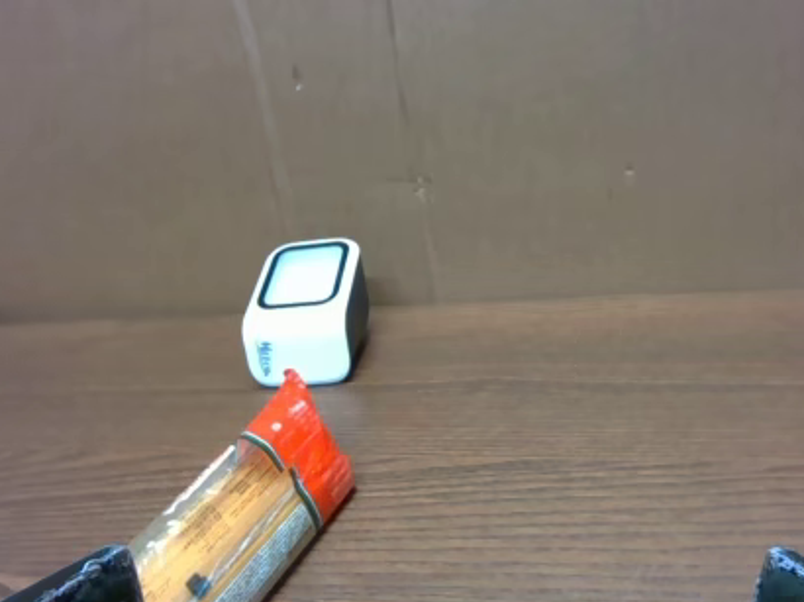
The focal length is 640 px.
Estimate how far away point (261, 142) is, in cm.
63.2
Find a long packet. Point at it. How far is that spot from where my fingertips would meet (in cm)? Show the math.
Where the fingertips would meet: at (442, 584), depth ≈ 9.5 cm
Long packet: at (220, 546), depth ≈ 29.9 cm
Forward = object depth - fingertip depth = 29.9 - 9.5 = 20.4 cm
Right of the fingertips ≈ -10.5 cm
Down from the fingertips ≈ 5.7 cm
Straight-line distance = √(forward² + right² + down²) = √(20.4² + (-10.5)² + 5.7²) = 23.6 cm
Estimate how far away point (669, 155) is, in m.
0.554
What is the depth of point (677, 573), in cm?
31.2
